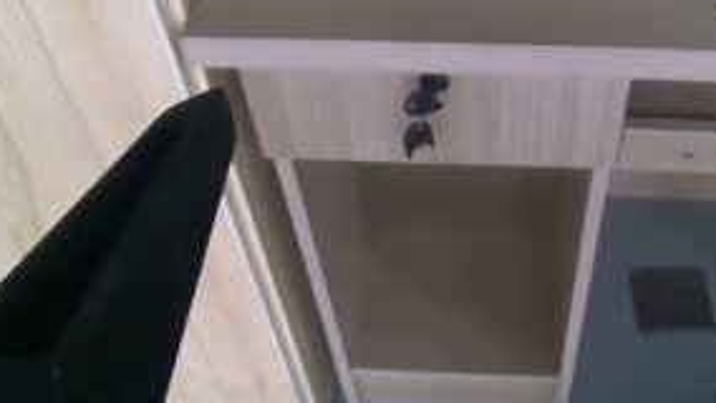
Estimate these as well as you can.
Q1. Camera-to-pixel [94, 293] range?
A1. Looks like 9.6cm.

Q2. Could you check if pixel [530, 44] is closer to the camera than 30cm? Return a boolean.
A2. false

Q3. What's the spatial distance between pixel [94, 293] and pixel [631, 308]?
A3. My estimate is 107.0cm.

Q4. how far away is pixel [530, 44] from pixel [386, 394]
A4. 60.8cm

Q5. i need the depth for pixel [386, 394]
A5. Its depth is about 102.5cm.

